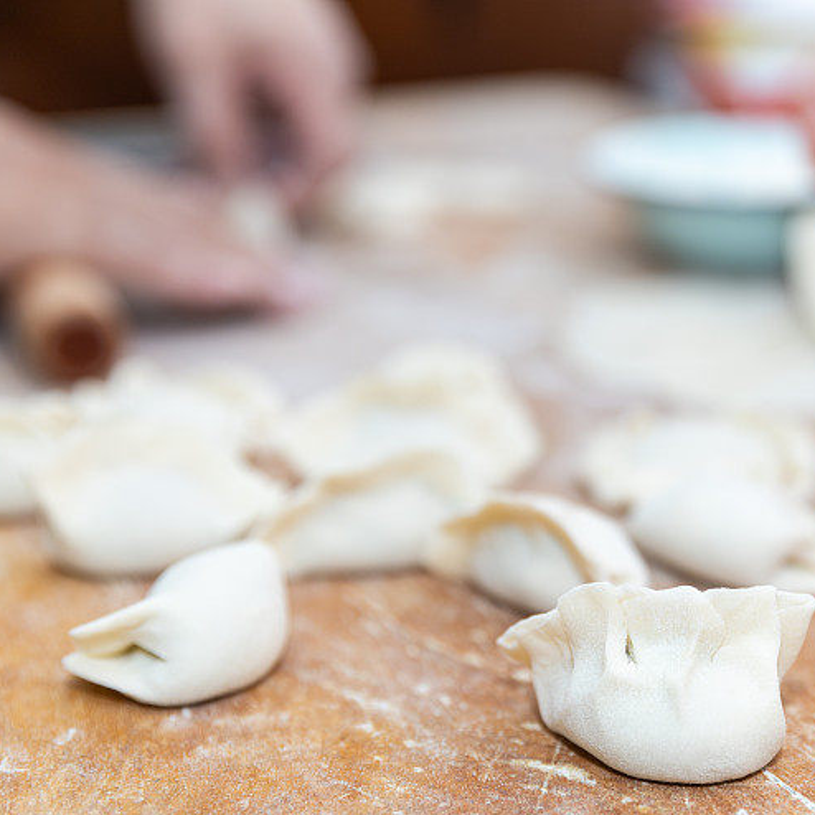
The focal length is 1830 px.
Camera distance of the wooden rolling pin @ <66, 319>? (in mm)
490 millimetres.
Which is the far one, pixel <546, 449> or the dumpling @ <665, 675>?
Pixel <546, 449>.
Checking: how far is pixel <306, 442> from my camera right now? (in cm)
45.8 centimetres.
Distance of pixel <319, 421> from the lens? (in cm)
46.1 centimetres.
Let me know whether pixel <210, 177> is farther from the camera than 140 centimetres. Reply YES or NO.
NO.
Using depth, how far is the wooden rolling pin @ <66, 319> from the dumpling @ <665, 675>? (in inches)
8.6 inches.
